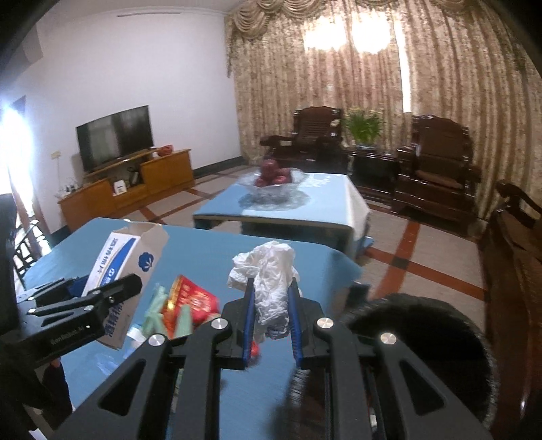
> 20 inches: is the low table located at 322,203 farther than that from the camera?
yes
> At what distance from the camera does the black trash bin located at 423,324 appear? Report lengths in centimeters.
25.7 centimeters
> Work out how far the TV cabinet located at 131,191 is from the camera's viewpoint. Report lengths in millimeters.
2270 millimeters
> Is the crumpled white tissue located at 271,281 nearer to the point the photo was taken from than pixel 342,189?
yes
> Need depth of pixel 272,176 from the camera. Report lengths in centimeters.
72.9 centimeters
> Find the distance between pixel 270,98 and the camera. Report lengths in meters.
2.936 meters
